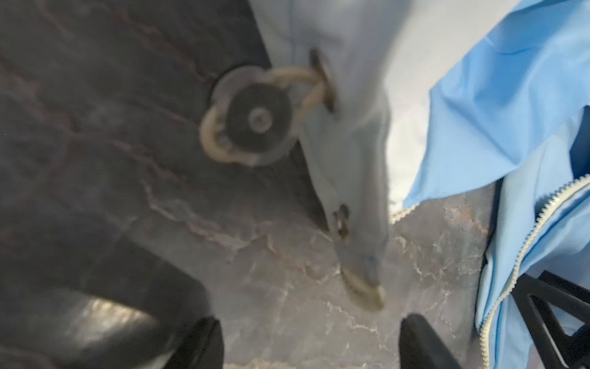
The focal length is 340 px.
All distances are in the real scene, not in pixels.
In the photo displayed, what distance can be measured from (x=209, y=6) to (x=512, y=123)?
4.89 inches

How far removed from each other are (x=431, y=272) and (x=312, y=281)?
10.2 centimetres

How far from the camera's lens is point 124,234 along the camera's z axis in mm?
80

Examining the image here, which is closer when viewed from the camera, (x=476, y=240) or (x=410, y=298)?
(x=410, y=298)

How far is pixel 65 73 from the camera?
0.205 feet

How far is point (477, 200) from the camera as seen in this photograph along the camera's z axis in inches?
8.34

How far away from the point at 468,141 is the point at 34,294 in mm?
141

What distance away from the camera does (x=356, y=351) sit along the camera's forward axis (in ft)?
0.566

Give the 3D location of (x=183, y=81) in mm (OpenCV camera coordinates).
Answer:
(-25, -22, 76)

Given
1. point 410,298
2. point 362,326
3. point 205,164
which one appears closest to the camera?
point 205,164

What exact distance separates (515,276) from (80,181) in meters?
0.289

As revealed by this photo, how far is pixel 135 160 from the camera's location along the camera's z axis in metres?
0.076

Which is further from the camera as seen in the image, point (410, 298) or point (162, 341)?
point (410, 298)

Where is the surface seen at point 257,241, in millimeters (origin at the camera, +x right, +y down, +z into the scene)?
(-11, 16, 107)

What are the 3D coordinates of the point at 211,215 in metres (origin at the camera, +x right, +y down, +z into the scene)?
(-0.022, 0.007, 0.093)

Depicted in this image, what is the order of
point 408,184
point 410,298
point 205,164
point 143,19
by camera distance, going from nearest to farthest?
point 143,19
point 205,164
point 408,184
point 410,298

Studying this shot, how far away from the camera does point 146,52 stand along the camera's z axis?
0.069m

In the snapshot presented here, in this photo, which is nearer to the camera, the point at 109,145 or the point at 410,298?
the point at 109,145

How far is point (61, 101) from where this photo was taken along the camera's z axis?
6.4 cm

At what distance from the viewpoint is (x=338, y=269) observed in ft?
0.457

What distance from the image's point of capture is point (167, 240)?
88mm

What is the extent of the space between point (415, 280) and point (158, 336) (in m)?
0.139
